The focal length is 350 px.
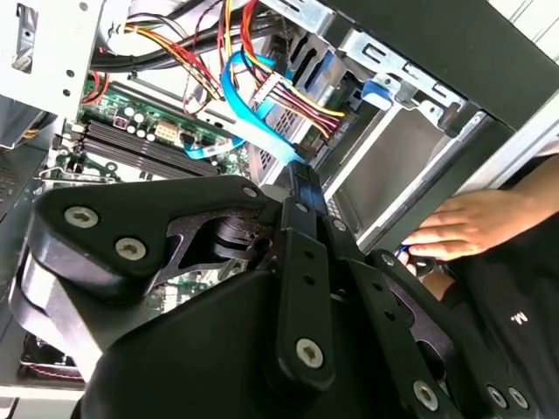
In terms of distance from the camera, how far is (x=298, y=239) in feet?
0.32

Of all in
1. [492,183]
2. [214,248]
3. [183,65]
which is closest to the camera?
[214,248]

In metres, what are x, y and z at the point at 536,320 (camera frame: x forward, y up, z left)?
(0.591, -0.196, -0.447)

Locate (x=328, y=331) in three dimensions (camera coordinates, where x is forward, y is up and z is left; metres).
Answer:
(0.072, -0.026, -0.010)

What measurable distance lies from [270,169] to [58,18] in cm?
13.8

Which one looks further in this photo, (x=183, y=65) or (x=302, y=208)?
(x=183, y=65)

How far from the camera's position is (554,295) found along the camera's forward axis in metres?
0.57

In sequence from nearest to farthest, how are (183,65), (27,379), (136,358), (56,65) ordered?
(136,358) < (56,65) < (183,65) < (27,379)

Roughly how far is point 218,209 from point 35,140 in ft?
1.07

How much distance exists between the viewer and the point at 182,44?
0.25 m

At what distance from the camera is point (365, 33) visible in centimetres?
15.8

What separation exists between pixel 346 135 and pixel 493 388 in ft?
0.50

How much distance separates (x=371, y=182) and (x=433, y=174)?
0.08 metres

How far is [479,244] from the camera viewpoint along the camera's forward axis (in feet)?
1.48

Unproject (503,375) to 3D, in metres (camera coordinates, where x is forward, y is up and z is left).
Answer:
(0.090, -0.044, -0.059)

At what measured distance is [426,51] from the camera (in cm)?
16.2

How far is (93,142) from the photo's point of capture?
1.072 ft

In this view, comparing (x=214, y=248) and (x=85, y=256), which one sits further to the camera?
(x=214, y=248)

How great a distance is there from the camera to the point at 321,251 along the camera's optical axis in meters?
0.10

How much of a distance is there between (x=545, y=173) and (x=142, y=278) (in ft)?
1.89

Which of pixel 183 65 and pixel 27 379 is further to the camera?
pixel 27 379

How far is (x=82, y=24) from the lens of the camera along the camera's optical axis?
14.4 centimetres

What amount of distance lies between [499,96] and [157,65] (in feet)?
0.76
